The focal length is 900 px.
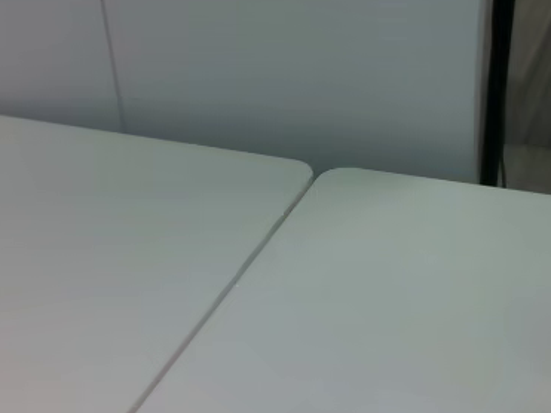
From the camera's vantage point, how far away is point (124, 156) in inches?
37.26

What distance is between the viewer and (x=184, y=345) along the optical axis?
67.4cm

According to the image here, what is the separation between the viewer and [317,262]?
29.72 inches

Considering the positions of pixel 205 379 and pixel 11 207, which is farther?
pixel 11 207

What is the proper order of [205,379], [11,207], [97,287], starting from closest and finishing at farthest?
[205,379] < [97,287] < [11,207]

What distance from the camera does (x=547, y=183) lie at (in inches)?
83.34

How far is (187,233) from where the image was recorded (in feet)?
2.643

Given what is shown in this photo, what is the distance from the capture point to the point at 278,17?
0.894 meters

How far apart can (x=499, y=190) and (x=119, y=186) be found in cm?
36.4

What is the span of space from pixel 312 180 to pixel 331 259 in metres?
0.140

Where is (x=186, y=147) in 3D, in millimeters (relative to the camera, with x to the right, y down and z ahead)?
(-94, -62, 953)

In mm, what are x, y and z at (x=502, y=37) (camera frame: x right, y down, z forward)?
(443, -330, 1761)

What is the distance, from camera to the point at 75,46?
39.15 inches

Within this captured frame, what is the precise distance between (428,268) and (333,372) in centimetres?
14.3

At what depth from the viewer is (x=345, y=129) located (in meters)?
0.935

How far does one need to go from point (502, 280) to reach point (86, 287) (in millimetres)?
334

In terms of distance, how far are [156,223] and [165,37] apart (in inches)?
9.13

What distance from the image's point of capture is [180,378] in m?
0.643

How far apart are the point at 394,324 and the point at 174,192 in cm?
28.9

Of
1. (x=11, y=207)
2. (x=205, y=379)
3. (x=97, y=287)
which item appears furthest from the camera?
(x=11, y=207)

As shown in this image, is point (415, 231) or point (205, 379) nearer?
point (205, 379)

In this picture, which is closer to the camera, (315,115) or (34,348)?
(34,348)

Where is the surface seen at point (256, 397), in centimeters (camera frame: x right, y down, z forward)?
(-1.3, 13.0, 62.2)
